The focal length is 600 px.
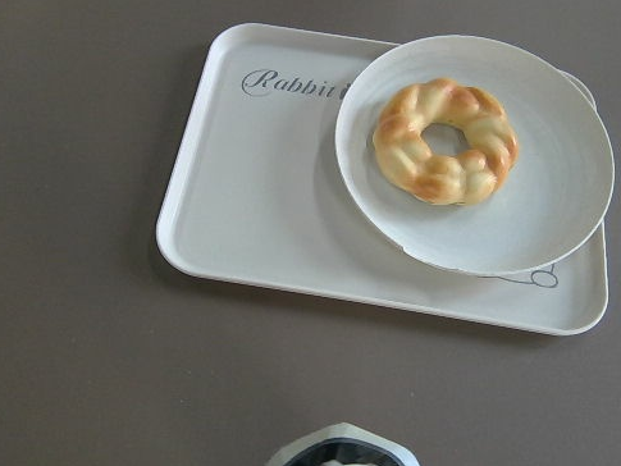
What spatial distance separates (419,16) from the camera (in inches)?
20.16

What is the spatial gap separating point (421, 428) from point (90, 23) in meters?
0.406

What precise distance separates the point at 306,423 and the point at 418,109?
0.764 ft

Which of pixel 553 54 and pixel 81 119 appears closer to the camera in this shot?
pixel 81 119

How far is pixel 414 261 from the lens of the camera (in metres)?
0.412

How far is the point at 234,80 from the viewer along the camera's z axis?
473 millimetres

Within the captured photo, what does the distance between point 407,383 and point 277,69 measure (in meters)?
0.264

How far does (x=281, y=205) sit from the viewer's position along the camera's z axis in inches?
16.82

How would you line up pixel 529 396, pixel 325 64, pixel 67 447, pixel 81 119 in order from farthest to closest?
pixel 325 64 → pixel 81 119 → pixel 529 396 → pixel 67 447

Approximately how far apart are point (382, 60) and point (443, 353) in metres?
0.223

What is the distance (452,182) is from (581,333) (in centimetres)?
13.3

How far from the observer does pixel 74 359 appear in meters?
0.377

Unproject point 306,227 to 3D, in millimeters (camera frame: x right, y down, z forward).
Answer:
(-3, -4, 421)

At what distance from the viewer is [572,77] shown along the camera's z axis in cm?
48.2

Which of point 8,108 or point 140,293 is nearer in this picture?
point 140,293

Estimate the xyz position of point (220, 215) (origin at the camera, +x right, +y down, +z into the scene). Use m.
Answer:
(-0.063, -0.012, 0.422)

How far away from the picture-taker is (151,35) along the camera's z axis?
49.0 cm

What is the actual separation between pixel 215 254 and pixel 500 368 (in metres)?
0.203

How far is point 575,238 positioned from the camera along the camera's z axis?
0.403 meters

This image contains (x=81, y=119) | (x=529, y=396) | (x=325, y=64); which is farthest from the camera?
(x=325, y=64)

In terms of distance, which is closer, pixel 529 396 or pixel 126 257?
pixel 529 396

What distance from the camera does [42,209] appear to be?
0.420 metres

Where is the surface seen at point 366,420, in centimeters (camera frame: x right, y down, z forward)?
(3.5, 11.6, 36.9)
